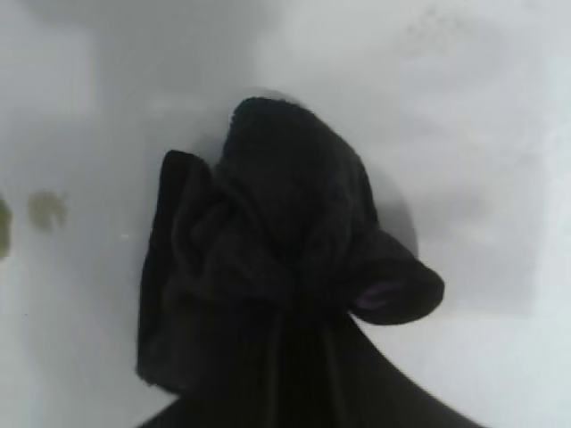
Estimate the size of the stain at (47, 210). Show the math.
Actual size ≈ 1.6 cm
Edges: (47, 191), (47, 232)
Size in pixels = 232 − 191 = 41 px
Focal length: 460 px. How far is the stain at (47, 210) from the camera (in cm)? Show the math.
Depth = focal length × actual size / size in pixels = 460 × 1.6 / 41 = 18.0 cm
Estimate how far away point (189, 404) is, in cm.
7.1
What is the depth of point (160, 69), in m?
0.149
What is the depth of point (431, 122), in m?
0.136
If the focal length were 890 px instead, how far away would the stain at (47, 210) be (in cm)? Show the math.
Depth = focal length × actual size / size in pixels = 890 × 1.6 / 41 = 34.7 cm
